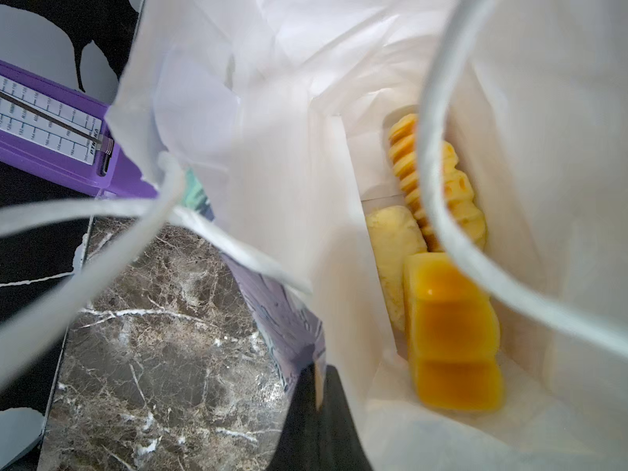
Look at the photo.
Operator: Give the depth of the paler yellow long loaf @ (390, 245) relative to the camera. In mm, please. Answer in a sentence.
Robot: The paler yellow long loaf @ (390, 245) appears at a camera distance of 223 mm.
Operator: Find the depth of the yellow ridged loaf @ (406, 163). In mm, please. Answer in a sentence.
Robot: The z-distance from the camera to the yellow ridged loaf @ (406, 163) is 226 mm.
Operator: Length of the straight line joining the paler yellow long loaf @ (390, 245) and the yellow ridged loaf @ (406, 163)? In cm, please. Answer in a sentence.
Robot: Going straight from the paler yellow long loaf @ (390, 245) to the yellow ridged loaf @ (406, 163) covers 6.7 cm.
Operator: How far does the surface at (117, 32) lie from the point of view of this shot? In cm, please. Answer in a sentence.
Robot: The surface at (117, 32) appears at a camera distance of 37.5 cm.
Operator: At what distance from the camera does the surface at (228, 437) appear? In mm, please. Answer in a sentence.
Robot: Looking through the camera, the surface at (228, 437) is about 293 mm away.
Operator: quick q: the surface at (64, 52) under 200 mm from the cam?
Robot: no
